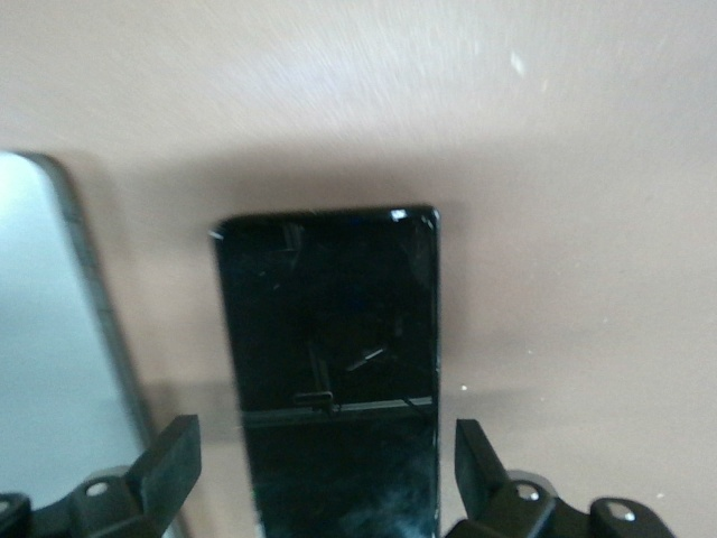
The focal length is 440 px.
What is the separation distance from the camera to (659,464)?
0.173m

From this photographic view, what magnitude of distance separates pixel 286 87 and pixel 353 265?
2.27 inches

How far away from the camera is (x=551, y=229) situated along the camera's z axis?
0.474 feet

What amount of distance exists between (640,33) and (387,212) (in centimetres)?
9.1

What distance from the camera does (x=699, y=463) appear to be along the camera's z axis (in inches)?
6.82

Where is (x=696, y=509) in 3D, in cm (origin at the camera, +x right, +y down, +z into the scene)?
(14.0, 10.0, 18.0)

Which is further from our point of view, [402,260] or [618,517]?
[402,260]

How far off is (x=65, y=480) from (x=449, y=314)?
0.518 feet

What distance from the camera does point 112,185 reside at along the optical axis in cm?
13.9

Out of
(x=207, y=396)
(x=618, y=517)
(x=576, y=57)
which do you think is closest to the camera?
(x=618, y=517)

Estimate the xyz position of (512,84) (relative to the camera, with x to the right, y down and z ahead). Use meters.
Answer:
(0.046, -0.057, 0.131)

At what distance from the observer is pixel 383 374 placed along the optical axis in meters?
0.148

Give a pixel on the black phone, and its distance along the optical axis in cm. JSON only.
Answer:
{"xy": [331, 370], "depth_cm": 14.7}

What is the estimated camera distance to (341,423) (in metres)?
0.153

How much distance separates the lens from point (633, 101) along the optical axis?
0.132 m

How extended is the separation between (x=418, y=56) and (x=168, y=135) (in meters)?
0.080

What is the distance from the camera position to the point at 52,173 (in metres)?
0.132

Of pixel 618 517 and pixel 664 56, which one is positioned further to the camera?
pixel 664 56
